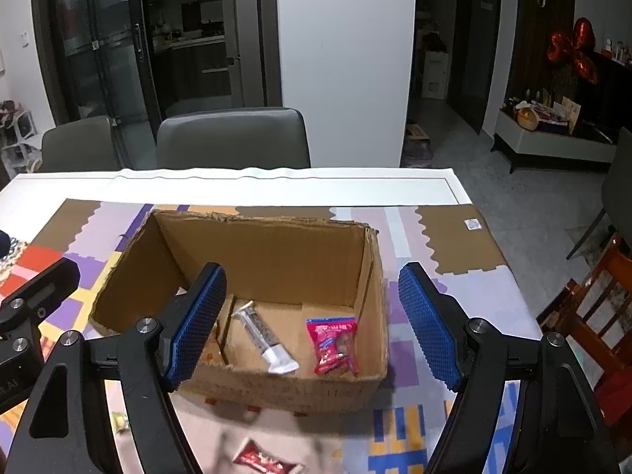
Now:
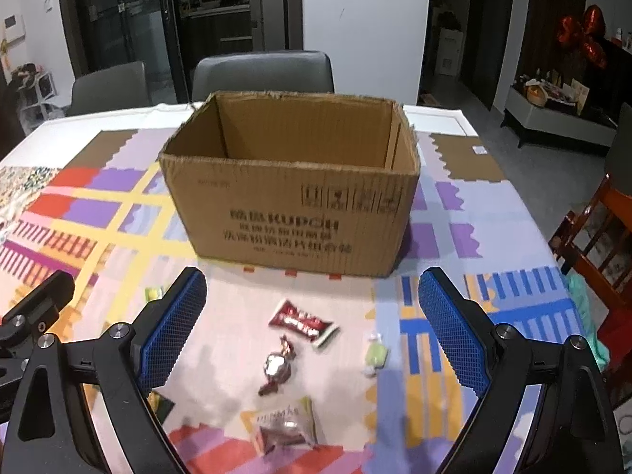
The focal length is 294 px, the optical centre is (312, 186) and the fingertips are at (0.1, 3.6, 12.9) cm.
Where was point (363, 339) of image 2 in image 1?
out of view
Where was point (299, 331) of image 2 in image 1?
[263, 473]
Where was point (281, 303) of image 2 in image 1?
[245, 442]
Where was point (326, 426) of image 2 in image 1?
out of view
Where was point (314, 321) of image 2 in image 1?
[277, 466]
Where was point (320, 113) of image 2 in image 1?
[275, 239]
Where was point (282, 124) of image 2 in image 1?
[232, 246]
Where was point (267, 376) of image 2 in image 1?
out of view
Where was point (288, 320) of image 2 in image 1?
[251, 463]
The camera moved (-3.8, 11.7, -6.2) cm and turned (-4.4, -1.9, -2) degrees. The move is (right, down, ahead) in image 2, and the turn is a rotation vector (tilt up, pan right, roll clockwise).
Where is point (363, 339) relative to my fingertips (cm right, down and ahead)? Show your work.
Same point in image 1: out of view, so can't triangulate
Depth by eye ≈ 26.2 cm
Right of the camera ≈ 5.0 cm
Down from the camera ≈ 15.3 cm
Offset = (right, down, depth) − fingertips = (5.0, 15.3, 26.2) − (0.1, 3.6, 12.9) = (4.9, 11.7, 13.3) cm
Would closing now pinch that exact spot? no
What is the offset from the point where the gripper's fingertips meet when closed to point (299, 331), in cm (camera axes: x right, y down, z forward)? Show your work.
Same point in image 1: (263, 473)
Lens distortion: too large to triangulate
Depth by eye ≈ 25.8 cm
Right of the camera ≈ -1.2 cm
Down from the camera ≈ 14.0 cm
Offset = (right, down, depth) − fingertips = (-1.2, 14.0, 25.8) − (0.1, 3.6, 12.9) = (-1.3, 10.4, 12.9) cm
Would closing now pinch that exact spot? no
